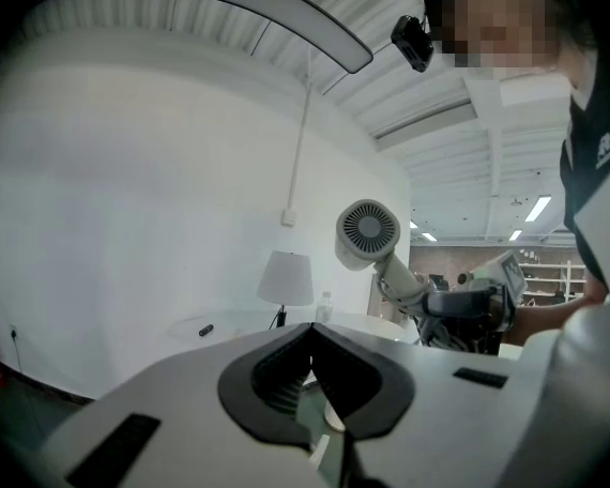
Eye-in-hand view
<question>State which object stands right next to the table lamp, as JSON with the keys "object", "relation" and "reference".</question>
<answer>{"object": "clear bottle", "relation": "next to", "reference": "table lamp"}</answer>
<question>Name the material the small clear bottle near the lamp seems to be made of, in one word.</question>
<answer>Plastic</answer>
<question>How far into the scene is the surface at (445, 156), counting from the camera? No need to be exact.</question>
<answer>about 1630 mm</answer>
<question>Judging from the image, how far is the spot @ (368, 233) from the surface at (445, 156)? No need to be exact.</question>
<answer>about 2647 mm</answer>
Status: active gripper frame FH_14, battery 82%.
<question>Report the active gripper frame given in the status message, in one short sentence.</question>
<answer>The active gripper frame is FH_14.</answer>
<question>Tell me the distance from the viewpoint to the surface at (359, 219). No need to be exact.</question>
<answer>about 184 mm</answer>
<question>I'd like the distance from the camera to the spot @ (368, 233). No need to be exact.</question>
<answer>about 177 mm</answer>
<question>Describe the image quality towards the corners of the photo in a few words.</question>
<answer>Dark and distorted, fisheye-like</answer>
